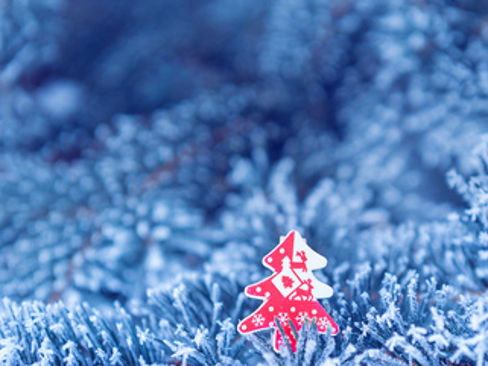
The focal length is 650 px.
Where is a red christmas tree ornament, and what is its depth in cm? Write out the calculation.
Pixel: (289, 292)
Edge pixels: (277, 350), (301, 237)
Size in pixels = √((301 - 277)² + (350 - 237)²) = 116 px
Real size ≈ 4.2 cm
Distance = focal length · real size / size in pixels = 650 · 4.2 / 116 = 23.5 cm
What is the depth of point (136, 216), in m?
0.32
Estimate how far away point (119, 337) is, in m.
0.23
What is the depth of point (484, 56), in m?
0.31
